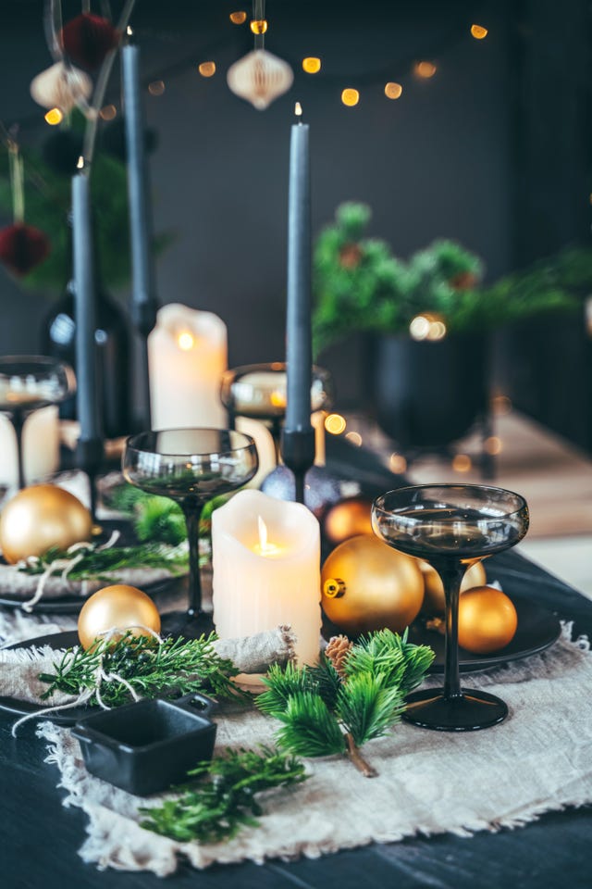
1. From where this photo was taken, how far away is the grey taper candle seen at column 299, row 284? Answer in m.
1.174 metres
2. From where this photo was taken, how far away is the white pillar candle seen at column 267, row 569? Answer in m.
1.090 metres
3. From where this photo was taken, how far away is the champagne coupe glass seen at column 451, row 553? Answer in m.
1.032 metres
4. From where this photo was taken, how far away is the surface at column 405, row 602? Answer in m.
1.140 metres
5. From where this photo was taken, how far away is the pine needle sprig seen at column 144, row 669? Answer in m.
1.056 metres
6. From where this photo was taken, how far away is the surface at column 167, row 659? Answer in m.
1.059 metres
